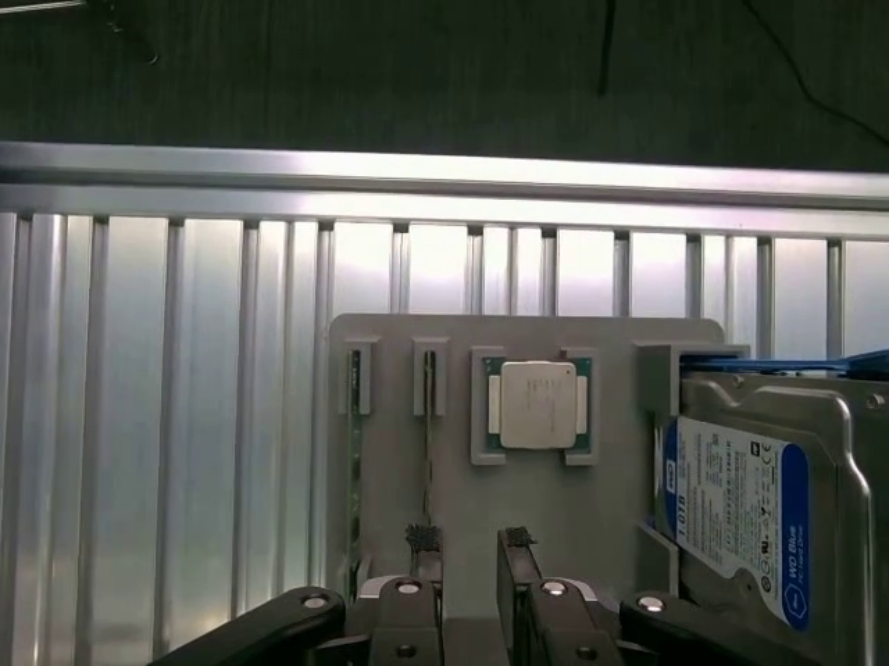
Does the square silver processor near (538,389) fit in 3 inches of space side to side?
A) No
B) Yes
B)

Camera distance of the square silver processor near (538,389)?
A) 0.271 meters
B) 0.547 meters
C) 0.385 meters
A)

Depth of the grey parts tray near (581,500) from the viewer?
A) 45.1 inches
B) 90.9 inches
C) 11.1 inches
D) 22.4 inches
C)

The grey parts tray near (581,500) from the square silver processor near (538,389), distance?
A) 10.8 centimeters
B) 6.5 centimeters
B)

